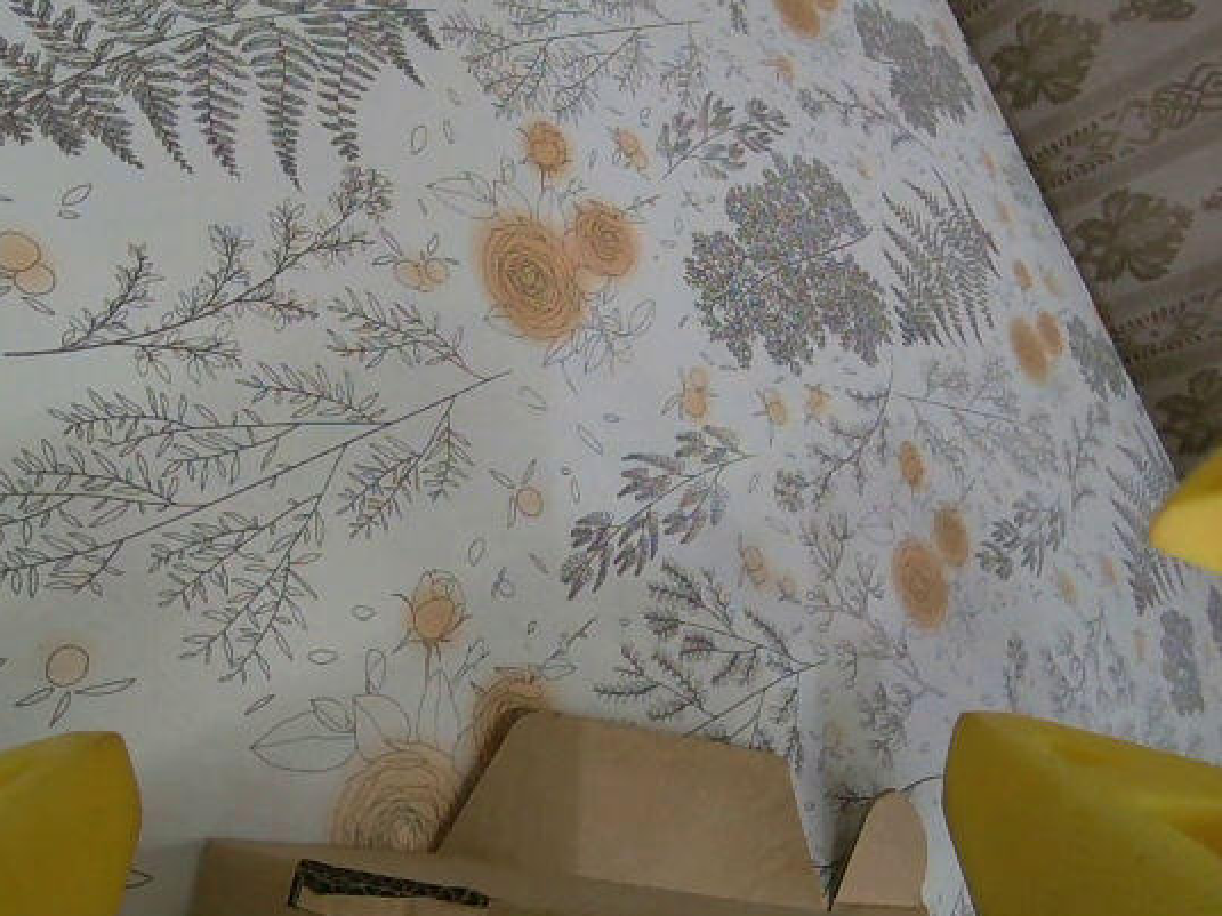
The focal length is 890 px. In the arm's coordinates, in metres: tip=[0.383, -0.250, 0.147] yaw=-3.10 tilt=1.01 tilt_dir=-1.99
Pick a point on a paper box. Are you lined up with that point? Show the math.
Paper box: at (613, 855)
Where the gripper would land if lowered straight down: (188, 795)
Gap right in the picture: about 0.116 m
Gap up in the picture: about -0.015 m
Picture right, in the arm's axes = (cos(yaw), sin(yaw)) = (cos(-3.10), sin(-3.10)) = (-0.999, -0.042)
Picture up, in the arm's axes = (-sin(yaw), cos(yaw)) = (0.042, -0.999)
Move = gap right * picture right + gap up * picture up = 0.116 * (-0.999, -0.042) + (-0.015) * (0.042, -0.999) = (-0.117, 0.010) m
Target = tip + move = (0.383, -0.250) + (-0.117, 0.010) = (0.266, -0.240) m
Length of the move = sqrt((-0.117)^2 + 0.010^2) = 0.117 m
Lined up (within 0.02 m)? 0.117 >= 0.02, so no
